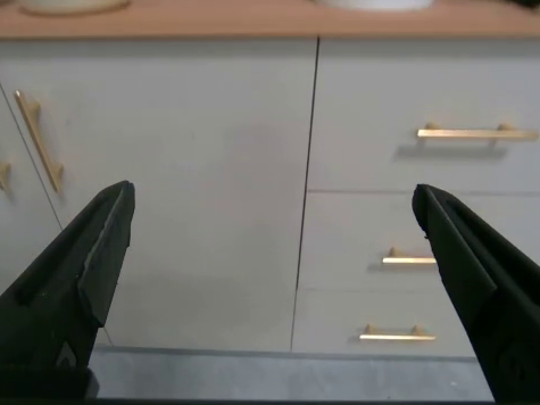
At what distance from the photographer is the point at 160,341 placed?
31.50 inches

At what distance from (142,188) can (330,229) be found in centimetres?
28.7

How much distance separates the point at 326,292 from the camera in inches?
26.28

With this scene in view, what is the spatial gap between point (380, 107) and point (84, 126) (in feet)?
1.222

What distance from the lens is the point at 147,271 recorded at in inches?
25.47

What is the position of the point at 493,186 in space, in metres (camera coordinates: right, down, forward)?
(0.312, -0.023, 0.532)

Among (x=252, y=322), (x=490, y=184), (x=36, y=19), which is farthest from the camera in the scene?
(x=252, y=322)

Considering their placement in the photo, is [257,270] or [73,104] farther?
[257,270]

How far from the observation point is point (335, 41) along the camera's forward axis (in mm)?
403

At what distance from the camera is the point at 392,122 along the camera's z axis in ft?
1.531

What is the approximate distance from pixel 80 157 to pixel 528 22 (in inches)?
21.91

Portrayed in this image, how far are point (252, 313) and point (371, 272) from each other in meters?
0.238

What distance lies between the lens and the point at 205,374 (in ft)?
2.845

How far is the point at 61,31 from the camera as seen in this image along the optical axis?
37.9 centimetres

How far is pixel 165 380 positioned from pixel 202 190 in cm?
56.1

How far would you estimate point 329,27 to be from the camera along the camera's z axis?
38.4 cm

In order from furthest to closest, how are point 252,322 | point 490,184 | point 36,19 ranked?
point 252,322
point 490,184
point 36,19

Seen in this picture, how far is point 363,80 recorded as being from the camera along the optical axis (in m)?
0.433

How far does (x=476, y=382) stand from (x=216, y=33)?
3.043 feet

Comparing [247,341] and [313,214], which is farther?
[247,341]

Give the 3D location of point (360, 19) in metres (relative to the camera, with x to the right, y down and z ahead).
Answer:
(0.094, -0.190, 0.391)

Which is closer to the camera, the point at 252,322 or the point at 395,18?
the point at 395,18

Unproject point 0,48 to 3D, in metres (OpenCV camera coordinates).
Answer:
(-0.304, -0.174, 0.400)
